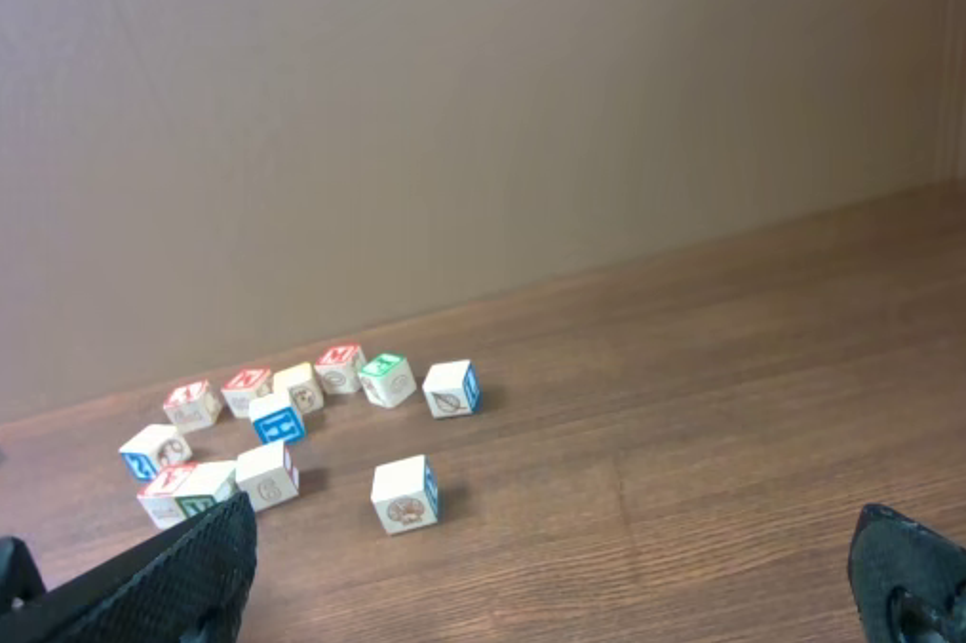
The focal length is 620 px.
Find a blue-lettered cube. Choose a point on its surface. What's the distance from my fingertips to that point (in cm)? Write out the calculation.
Where the fingertips would meet: pixel (551, 533), depth ~ 9.5 cm
Blue-lettered cube: pixel (451, 383), depth ~ 44.4 cm
Ahead = object depth - fingertip depth = 44.4 - 9.5 = 34.9 cm
Right of the fingertips ~ -7.3 cm
Down from the fingertips ~ 2.0 cm
Total distance = sqrt(ahead**2 + right**2 + down**2) = sqrt(34.9**2 + (-7.3)**2 + 2.0**2) = 35.7 cm
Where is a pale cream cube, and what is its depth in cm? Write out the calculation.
Position in the image: (269, 480)
Edge pixels: (237, 486), (292, 466)
Size in pixels = sqrt((292 - 237)**2 + (486 - 466)**2) = 59 px
Real size ~ 3.6 cm
Depth = focal length * real size / size in pixels = 620 * 3.6 / 59 = 37.8 cm
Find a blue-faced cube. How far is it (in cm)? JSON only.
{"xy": [154, 449], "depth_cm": 45.4}
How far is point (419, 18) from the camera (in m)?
0.52
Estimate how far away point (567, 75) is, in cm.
55.6
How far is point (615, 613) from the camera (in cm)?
28.3
